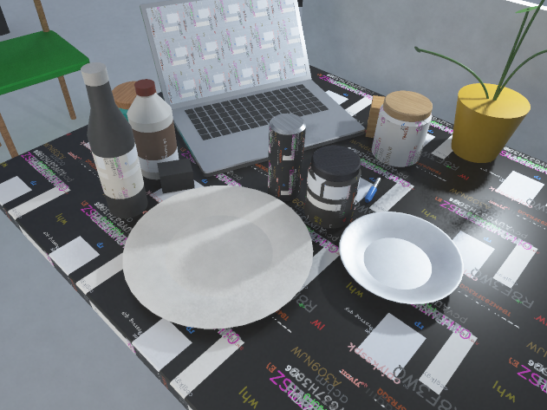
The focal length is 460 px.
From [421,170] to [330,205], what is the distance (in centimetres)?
23.8

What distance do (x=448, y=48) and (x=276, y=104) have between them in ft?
1.330

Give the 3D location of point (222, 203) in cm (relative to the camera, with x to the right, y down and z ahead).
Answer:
(-7.9, -0.3, 71.3)

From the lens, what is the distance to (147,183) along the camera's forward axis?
759 millimetres

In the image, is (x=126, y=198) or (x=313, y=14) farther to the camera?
(x=313, y=14)

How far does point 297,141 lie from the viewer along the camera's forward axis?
65.8cm

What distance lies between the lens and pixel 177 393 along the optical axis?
20.00 inches

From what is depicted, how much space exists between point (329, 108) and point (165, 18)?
362mm

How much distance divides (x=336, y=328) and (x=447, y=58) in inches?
19.43

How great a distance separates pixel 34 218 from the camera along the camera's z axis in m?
0.691

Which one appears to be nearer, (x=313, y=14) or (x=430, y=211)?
(x=430, y=211)

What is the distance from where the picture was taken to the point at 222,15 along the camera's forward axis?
0.917 m

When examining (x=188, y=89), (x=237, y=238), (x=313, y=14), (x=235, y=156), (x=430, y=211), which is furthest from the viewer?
(x=313, y=14)

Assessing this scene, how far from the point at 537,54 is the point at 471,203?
246mm

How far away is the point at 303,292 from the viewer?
60.6 cm

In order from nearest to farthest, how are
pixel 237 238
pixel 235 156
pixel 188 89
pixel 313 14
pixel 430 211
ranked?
pixel 237 238
pixel 430 211
pixel 235 156
pixel 188 89
pixel 313 14

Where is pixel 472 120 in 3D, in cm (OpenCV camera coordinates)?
(32.8, -14.0, 76.7)

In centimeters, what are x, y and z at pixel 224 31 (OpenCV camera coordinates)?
(-9.8, -34.8, 92.4)

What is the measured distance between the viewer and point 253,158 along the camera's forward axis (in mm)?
797

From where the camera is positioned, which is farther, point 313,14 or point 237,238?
point 313,14

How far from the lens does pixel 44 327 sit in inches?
58.02

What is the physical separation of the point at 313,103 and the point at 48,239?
0.554 metres

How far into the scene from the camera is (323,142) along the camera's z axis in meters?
0.842
